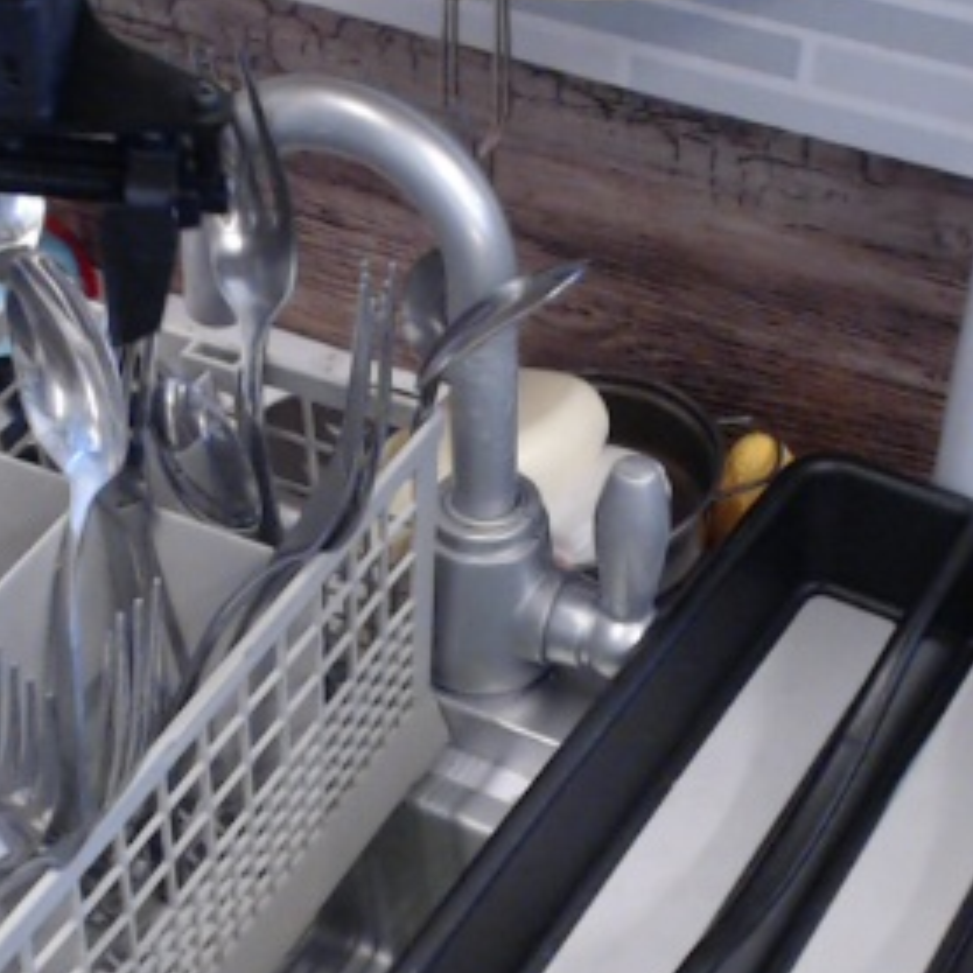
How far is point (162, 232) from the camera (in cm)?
47.0
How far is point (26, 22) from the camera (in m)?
0.426
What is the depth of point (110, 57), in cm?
46.1
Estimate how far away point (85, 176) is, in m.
0.470
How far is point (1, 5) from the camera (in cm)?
42.3
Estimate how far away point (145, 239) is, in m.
0.472
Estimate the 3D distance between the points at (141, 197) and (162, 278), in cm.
2.5
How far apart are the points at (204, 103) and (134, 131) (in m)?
0.016
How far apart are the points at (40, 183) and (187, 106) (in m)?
0.041
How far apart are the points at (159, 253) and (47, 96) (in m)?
0.044
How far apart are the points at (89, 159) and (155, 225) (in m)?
0.022
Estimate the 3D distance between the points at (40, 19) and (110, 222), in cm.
5.1
